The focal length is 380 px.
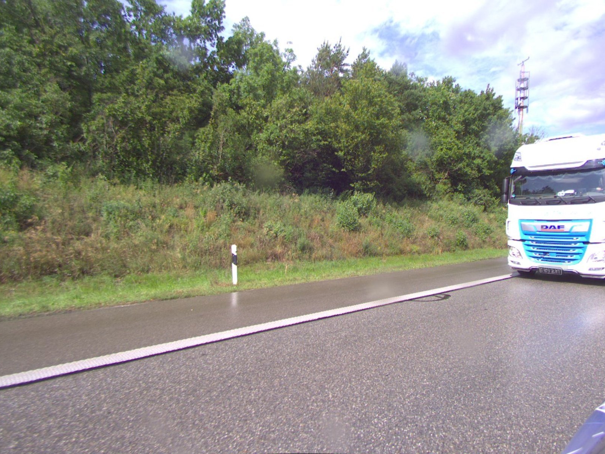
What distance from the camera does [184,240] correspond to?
1202cm

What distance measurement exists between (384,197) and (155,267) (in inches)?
648

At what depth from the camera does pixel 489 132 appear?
32152 millimetres

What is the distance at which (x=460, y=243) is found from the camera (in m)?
21.8

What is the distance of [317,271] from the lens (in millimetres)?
11842

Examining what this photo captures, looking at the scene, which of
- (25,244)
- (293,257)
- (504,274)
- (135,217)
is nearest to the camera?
(25,244)

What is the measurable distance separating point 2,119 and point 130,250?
7429 millimetres

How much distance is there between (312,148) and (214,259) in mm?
9689

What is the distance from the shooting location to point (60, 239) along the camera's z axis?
996 centimetres

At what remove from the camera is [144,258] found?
34.7ft

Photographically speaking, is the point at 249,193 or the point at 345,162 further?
the point at 345,162

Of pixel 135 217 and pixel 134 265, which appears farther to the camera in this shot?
pixel 135 217

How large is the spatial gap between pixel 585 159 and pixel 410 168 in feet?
55.3

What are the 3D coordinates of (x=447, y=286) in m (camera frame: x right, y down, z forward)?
(3.46, 1.35, 8.92)

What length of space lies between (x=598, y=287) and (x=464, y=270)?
360cm

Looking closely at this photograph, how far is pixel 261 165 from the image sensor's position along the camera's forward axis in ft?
61.1

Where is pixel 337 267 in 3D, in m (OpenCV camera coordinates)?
(1.30, 1.47, 14.02)

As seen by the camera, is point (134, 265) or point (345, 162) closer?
point (134, 265)

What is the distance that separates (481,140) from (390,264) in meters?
24.0

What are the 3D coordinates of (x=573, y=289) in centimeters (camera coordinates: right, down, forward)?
(617, 137, 848)

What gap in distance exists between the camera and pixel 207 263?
1162 cm

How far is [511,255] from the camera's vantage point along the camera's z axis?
1088 centimetres

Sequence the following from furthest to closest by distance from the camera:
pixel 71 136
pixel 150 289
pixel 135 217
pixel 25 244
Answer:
pixel 71 136 → pixel 135 217 → pixel 25 244 → pixel 150 289
